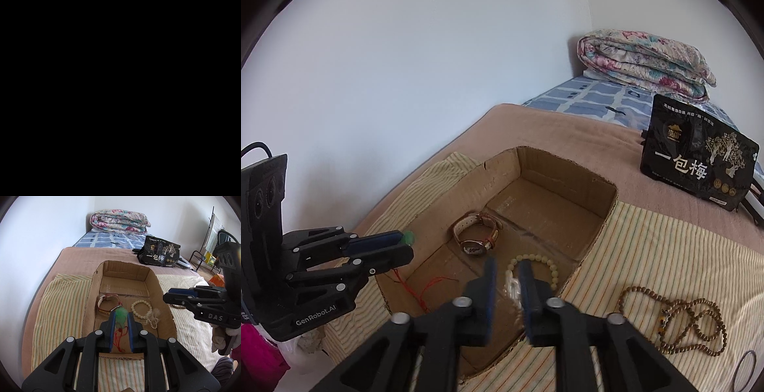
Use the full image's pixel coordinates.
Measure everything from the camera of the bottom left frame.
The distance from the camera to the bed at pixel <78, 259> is 39 centimeters.
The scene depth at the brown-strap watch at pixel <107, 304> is 24 centimeters.
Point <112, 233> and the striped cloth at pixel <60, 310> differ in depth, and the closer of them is the striped cloth at pixel <60, 310>.
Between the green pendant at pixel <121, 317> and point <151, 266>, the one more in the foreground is the green pendant at pixel <121, 317>.
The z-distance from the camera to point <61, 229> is 34 centimeters.
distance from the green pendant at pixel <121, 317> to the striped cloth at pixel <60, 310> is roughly 18 centimeters
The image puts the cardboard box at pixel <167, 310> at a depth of 19 centimeters.
